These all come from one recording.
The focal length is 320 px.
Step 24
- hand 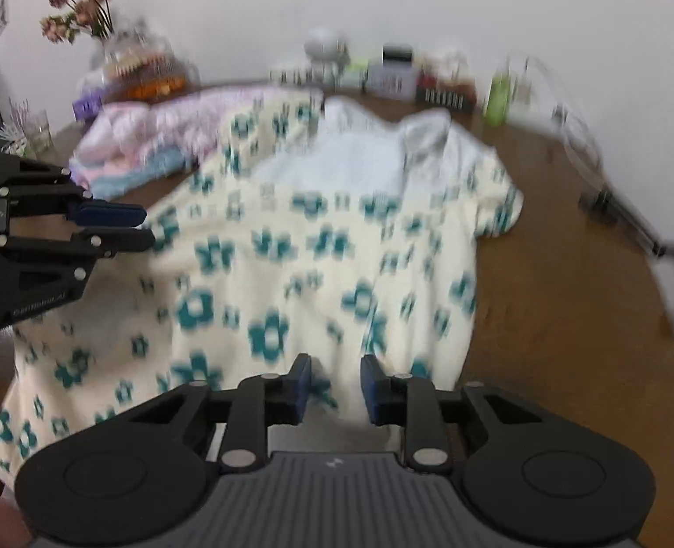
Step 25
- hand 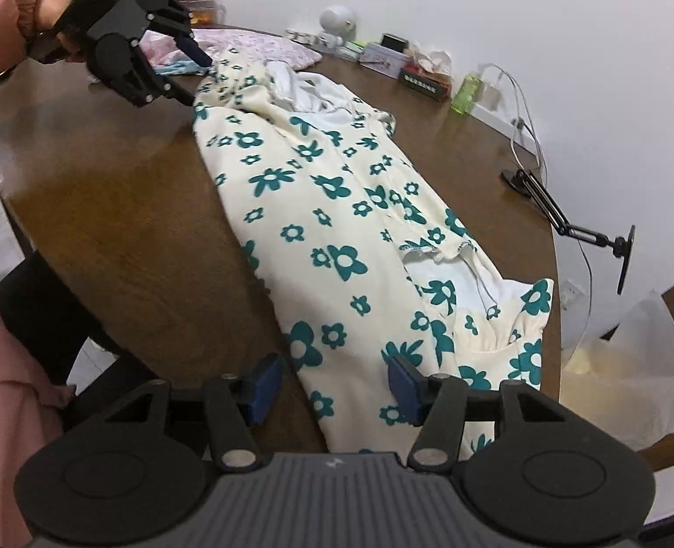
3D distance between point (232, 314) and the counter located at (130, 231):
4.0 inches
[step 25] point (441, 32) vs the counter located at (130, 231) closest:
the counter located at (130, 231)
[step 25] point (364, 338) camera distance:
6.0 inches
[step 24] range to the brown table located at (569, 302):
8.4 inches
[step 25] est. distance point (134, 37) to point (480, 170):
17.7 inches
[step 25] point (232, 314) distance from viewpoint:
7.3 inches
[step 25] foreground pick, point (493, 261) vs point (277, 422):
point (277, 422)
